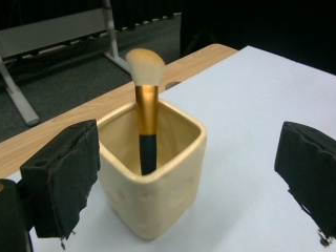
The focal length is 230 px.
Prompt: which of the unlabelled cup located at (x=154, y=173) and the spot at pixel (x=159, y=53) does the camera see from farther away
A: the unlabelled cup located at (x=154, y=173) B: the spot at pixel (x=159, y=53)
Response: B: the spot at pixel (x=159, y=53)

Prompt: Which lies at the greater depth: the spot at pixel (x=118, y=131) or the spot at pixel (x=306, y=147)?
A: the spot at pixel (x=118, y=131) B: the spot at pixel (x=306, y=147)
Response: A: the spot at pixel (x=118, y=131)

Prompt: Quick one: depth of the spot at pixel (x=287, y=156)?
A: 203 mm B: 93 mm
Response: B: 93 mm

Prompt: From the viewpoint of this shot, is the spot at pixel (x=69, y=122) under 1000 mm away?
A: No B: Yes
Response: B: Yes

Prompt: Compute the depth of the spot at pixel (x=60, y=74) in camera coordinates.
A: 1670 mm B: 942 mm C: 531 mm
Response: A: 1670 mm

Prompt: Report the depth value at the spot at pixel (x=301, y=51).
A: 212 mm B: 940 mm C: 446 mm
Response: B: 940 mm

